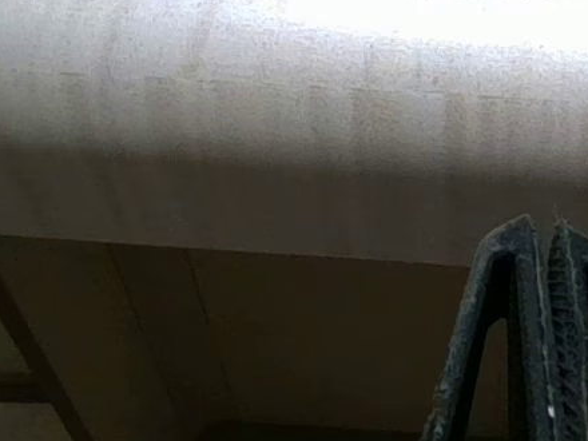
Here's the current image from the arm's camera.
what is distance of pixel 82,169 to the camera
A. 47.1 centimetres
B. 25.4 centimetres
B. 25.4 centimetres
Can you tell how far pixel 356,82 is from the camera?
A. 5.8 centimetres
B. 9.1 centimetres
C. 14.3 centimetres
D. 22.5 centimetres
D. 22.5 centimetres
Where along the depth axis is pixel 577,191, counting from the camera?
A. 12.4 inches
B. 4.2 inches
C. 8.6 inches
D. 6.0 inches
C. 8.6 inches
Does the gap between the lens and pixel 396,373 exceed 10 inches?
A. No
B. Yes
B. Yes
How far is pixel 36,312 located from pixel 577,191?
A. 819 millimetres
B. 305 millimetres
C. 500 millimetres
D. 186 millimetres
C. 500 millimetres
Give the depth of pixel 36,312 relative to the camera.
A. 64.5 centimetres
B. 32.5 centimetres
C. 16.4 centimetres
A. 64.5 centimetres
